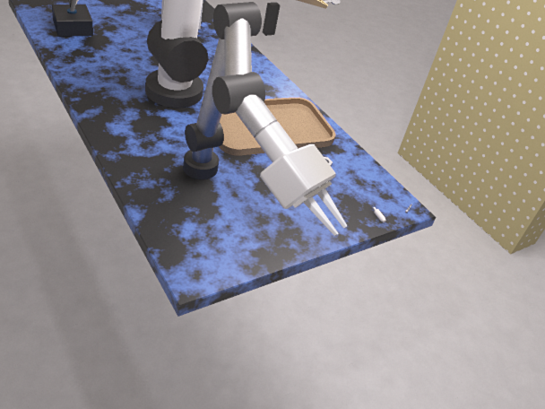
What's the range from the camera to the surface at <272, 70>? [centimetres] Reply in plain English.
Roughly 161 centimeters.
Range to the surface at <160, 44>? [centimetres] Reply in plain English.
Estimated at 130 centimeters.
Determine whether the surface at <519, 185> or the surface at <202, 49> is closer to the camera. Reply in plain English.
The surface at <202, 49> is in front.
